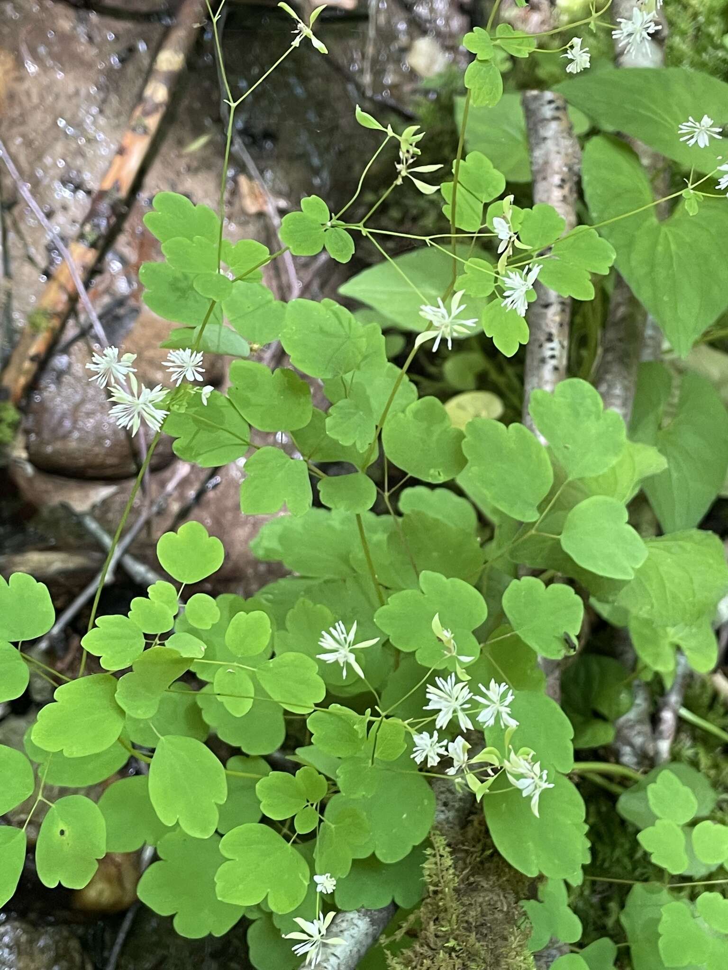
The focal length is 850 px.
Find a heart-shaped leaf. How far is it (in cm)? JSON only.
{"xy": [603, 538], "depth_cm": 30.9}
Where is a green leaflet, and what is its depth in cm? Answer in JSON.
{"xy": [541, 833], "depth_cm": 29.2}
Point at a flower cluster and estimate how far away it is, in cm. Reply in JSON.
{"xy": [487, 717], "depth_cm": 26.6}
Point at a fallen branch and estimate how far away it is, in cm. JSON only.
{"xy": [551, 305], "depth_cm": 42.6}
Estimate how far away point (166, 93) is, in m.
0.552
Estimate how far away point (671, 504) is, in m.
0.427
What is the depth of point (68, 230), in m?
0.539
